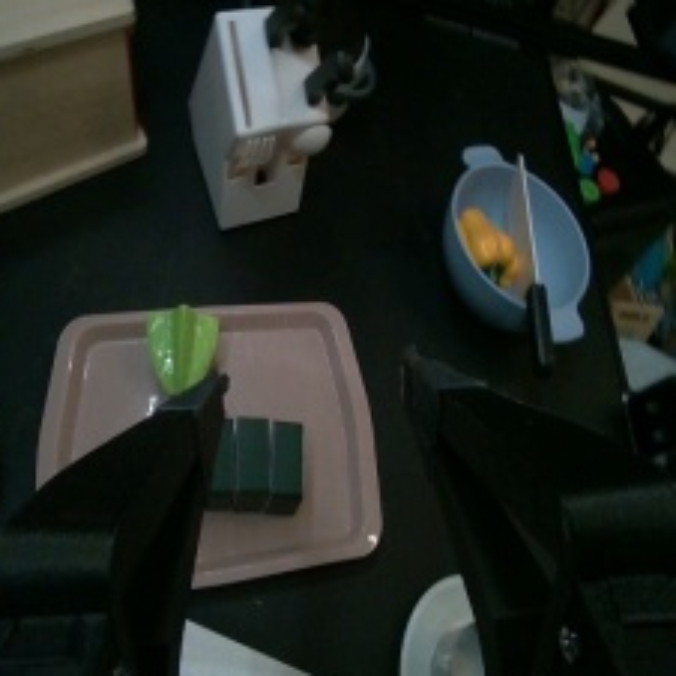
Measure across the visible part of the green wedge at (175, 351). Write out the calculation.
Physical span ≈ 4.1 cm
Edges: (151, 351), (213, 351)
Span in pixels = 213 − 151 = 62 px
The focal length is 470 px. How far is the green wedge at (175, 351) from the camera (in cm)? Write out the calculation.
Depth = focal length × physical span / span in pixels = 470 × 4.1 / 62 = 31.1 cm
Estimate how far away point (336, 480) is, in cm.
32.2
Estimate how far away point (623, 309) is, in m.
1.404
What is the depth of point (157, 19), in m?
0.493
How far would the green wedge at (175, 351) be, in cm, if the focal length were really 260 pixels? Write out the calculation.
Depth = focal length × physical span / span in pixels = 260 × 4.1 / 62 = 17.2 cm
